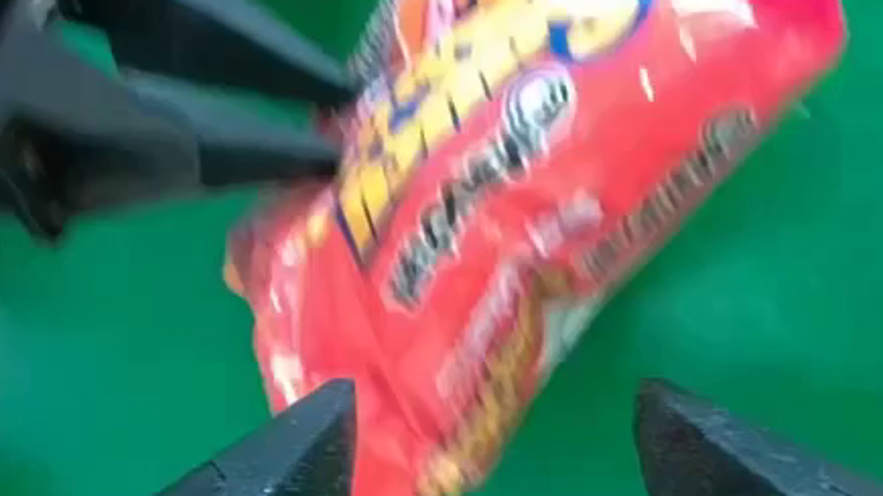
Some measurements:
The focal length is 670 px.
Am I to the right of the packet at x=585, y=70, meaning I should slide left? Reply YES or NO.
NO
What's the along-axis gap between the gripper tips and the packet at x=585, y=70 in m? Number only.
0.028
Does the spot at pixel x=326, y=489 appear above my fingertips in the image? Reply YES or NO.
NO
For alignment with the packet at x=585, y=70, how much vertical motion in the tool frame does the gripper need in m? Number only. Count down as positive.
-0.054
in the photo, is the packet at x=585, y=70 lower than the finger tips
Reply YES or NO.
NO
